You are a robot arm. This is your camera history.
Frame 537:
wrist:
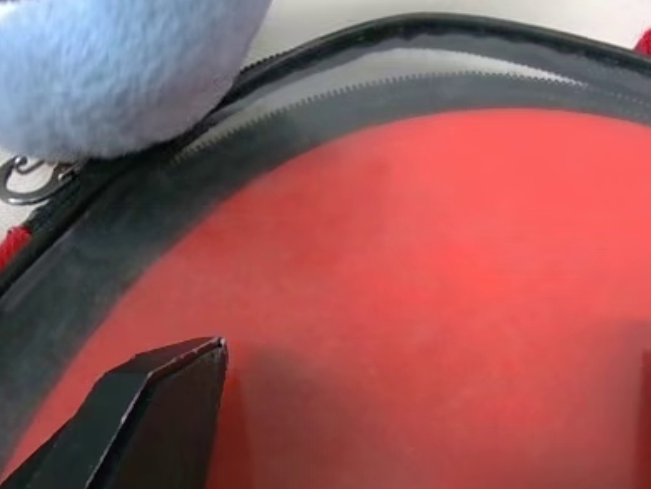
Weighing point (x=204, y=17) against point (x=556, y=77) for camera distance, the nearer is point (x=204, y=17).
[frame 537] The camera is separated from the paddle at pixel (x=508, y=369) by 11 cm.
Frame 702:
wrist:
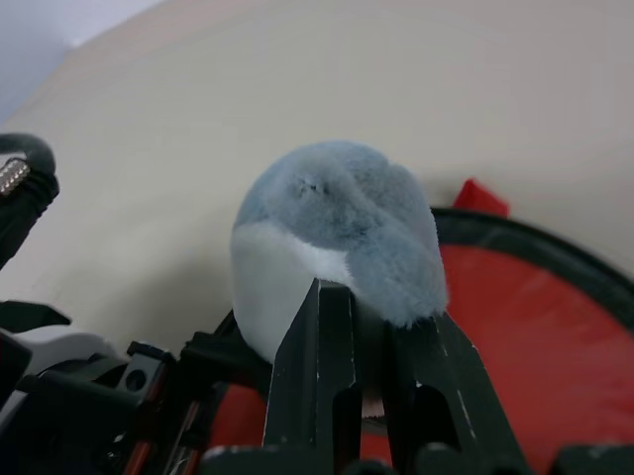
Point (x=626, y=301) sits 12 cm from the camera.
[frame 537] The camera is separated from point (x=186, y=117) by 12 cm.
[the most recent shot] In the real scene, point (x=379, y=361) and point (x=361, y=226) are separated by 3 cm, point to point.
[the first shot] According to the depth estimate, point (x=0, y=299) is 12 cm from the camera.
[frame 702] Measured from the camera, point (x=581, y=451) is 5 cm away.
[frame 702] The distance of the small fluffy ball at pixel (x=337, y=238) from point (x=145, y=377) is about 8 cm.
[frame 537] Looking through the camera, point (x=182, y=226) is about 13 cm away.
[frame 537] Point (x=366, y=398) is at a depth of 10 cm.
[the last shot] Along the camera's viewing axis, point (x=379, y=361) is 7 cm out.
